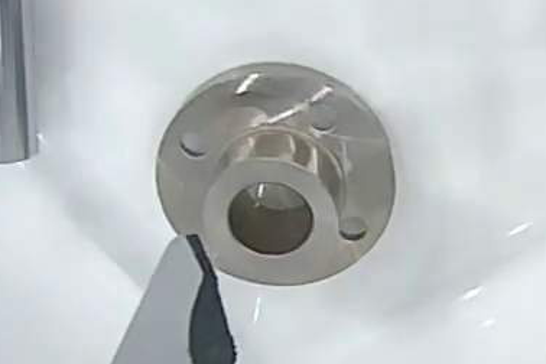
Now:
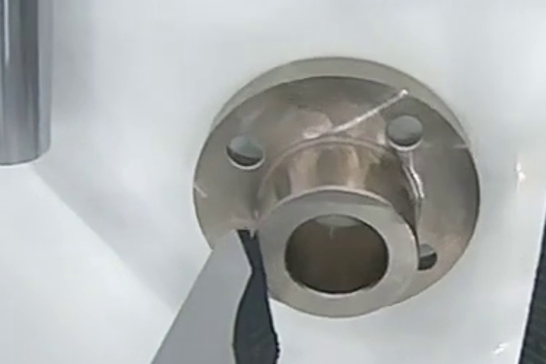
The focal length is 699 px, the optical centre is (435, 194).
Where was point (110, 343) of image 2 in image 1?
[98, 324]
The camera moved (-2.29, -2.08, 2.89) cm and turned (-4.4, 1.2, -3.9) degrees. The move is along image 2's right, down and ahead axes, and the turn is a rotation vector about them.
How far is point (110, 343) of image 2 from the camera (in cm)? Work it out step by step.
Match in image 1: (98, 324)
Lens distortion: small
Without the rotation = (98, 324) rotated by (4.4, -1.2, 3.9) degrees = (77, 247)
Parallax in y = 247 - 343 = -96 px
Pixels from centre = 247 - 194 = 53 px
Depth = (focal length × move down - pixels from centre × move ahead) / parallax = (699 × (-2.08) - 53 × 2.89) / (-96) = (-1453.92 - 153.17) / (-96) = -1607.09 / (-96) = 16.7 cm
